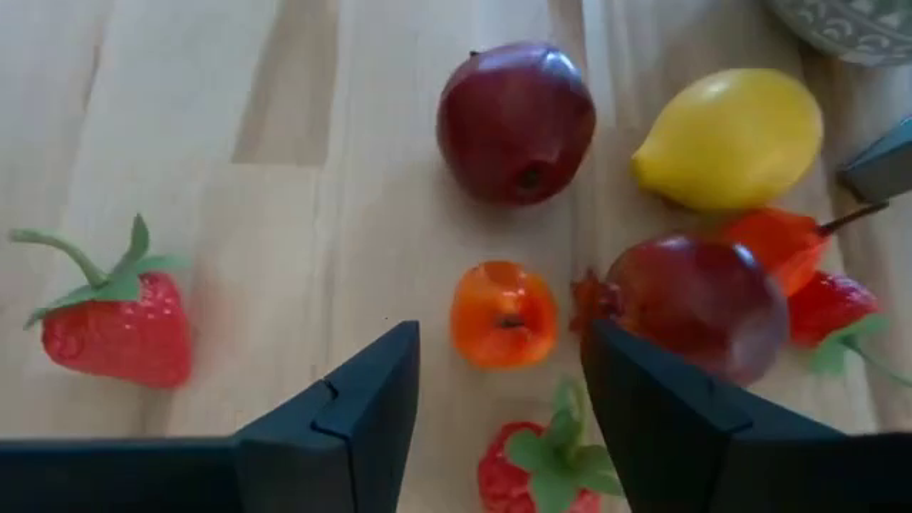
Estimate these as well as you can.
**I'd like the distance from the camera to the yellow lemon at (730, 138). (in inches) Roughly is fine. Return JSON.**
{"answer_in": 5}

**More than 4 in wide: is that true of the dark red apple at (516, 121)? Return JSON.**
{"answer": false}

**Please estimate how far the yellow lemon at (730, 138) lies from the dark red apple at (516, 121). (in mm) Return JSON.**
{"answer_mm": 60}

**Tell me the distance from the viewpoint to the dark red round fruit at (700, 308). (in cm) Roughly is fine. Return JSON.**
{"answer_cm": 11}

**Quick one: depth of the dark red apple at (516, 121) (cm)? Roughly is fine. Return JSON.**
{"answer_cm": 12}

